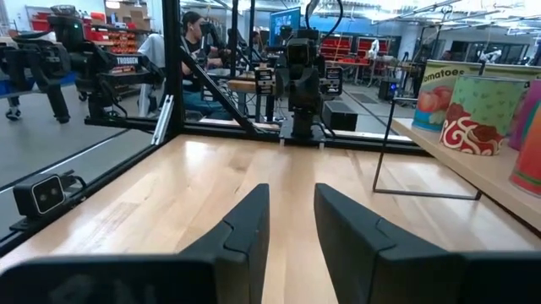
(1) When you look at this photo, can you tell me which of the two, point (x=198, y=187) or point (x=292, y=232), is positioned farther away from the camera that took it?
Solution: Point (x=198, y=187)
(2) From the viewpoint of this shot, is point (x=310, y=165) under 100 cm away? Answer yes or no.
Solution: Yes
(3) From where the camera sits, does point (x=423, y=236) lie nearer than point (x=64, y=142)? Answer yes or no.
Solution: Yes
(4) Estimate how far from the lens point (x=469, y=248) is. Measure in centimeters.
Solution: About 38.0 cm
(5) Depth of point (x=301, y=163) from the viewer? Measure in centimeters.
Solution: About 63.3 cm
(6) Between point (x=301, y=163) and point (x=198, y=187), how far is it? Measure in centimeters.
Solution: About 24.8 cm
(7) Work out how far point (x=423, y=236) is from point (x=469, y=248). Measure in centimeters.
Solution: About 5.9 cm
